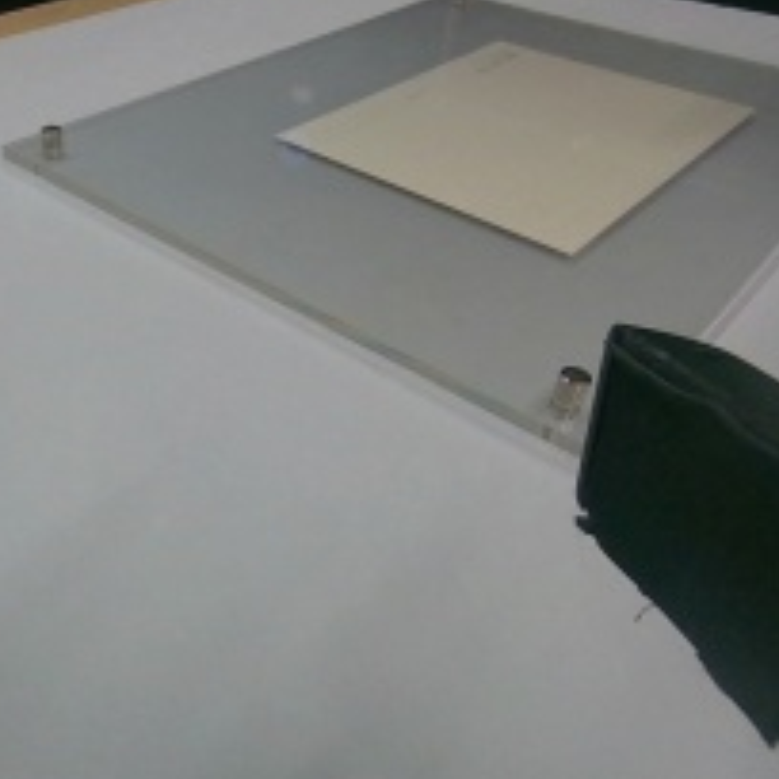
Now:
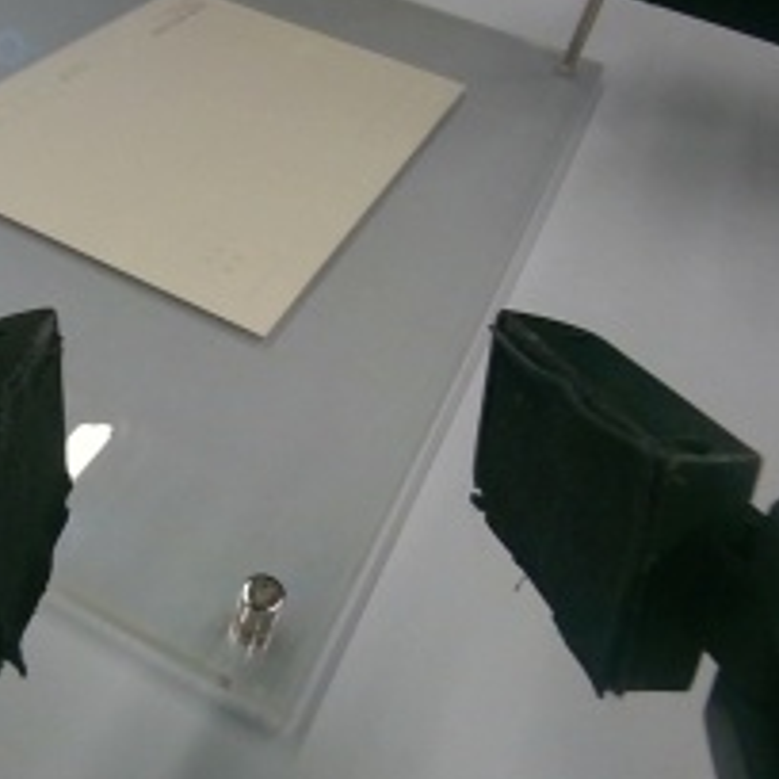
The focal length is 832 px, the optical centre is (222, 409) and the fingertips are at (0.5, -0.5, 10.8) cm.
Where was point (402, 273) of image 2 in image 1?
[687, 230]
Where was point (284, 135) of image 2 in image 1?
[586, 138]
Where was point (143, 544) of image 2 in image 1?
[482, 355]
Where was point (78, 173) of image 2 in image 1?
[421, 154]
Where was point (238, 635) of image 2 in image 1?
[555, 412]
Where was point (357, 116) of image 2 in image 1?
[648, 128]
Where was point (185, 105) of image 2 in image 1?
[504, 116]
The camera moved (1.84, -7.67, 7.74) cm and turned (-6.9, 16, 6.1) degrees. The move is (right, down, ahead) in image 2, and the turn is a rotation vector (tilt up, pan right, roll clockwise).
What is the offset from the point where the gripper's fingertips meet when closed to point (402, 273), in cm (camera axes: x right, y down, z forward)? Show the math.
Same point in image 1: (687, 230)
Lens distortion: small
Corrected for the turn = (687, 230) rotated by (6.9, -16, -6.1) degrees = (403, 112)
Parallax in y = 112 - 273 = -161 px
Pixels from centre = 112 - 409 = -297 px
Depth = (focal length * move down - pixels from centre * move ahead) / parallax = (832 * (-7.67) - (-297) * 7.74) / (-161) = (-6381.44 - (-2298.78)) / (-161) = -4082.66 / (-161) = 25.4 cm
Right of the camera = (x - centre x) * depth / focal length = (402 - 222) * 25.4 / 832 = 5.5 cm
Down from the camera = (y - centre y) * depth / focal length = (273 - 409) * 25.4 / 832 = -4.2 cm
From the fingertips = (right, down, depth) - fingertips = (5.5, -4.2, 25.4) - (0.5, -0.5, 10.8) = (5.0, -3.7, 14.6) cm
Between the fingers? no
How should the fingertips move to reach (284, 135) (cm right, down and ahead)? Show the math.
Same point in image 1: (586, 138)
Lens distortion: small
Corrected for the turn = (586, 138) rotated by (6.9, -16, -6.1) degrees = (310, 22)
Parallax in y = 22 - 135 = -113 px
Pixels from centre = 22 - 409 = -387 px
Depth = (focal length * move down - pixels from centre * move ahead) / parallax = (832 * (-7.67) - (-387) * 7.74) / (-113) = (-6381.44 - (-2995.38)) / (-113) = -3386.06 / (-113) = 30.0 cm
Right of the camera = (x - centre x) * depth / focal length = (284 - 222) * 30.0 / 832 = 2.2 cm
Down from the camera = (y - centre y) * depth / focal length = (135 - 409) * 30.0 / 832 = -9.9 cm
From the fingertips = (right, down, depth) - fingertips = (2.2, -9.9, 30.0) - (0.5, -0.5, 10.8) = (1.7, -9.4, 19.2) cm
Between the fingers? no
